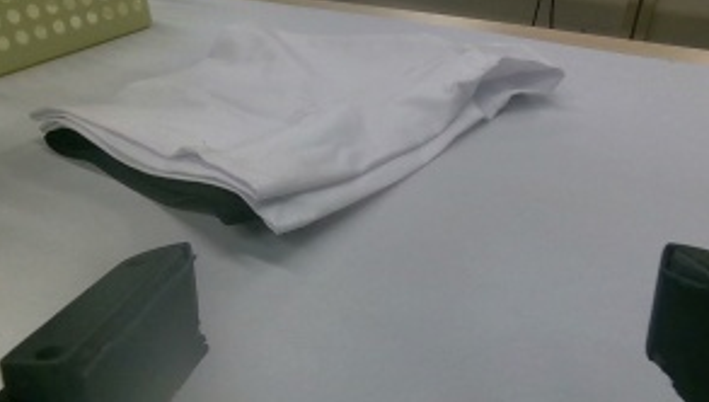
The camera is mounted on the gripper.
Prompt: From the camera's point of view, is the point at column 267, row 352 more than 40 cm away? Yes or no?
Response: no

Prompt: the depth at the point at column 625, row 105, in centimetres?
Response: Around 31.5 cm.

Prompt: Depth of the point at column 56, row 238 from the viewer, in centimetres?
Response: I'd say 23.6 cm.

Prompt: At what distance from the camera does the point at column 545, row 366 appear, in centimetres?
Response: Its depth is about 16.4 cm.

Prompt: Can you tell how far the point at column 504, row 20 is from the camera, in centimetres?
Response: I'd say 143.5 cm.

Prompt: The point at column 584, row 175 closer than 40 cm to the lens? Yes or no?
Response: yes

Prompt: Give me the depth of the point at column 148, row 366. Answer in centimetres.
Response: 7.5 cm.

